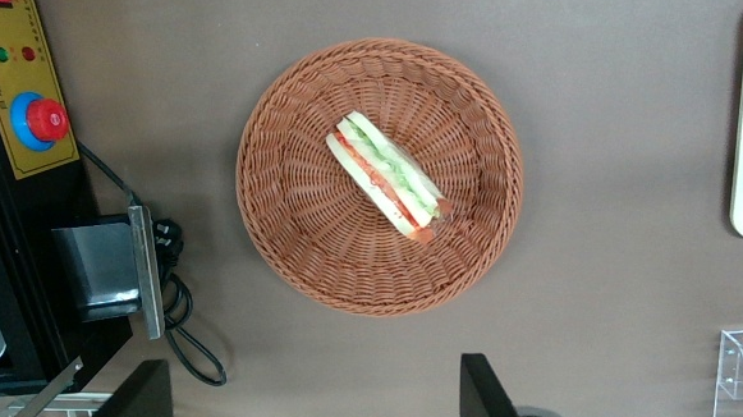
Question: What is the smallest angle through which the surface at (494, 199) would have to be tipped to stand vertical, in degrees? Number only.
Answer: 26

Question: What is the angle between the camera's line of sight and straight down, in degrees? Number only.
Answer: 19

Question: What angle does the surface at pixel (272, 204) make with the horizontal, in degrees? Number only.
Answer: 59

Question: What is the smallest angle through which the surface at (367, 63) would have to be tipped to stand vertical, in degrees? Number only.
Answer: 29

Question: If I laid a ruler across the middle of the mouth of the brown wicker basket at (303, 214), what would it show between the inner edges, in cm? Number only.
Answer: 27.2

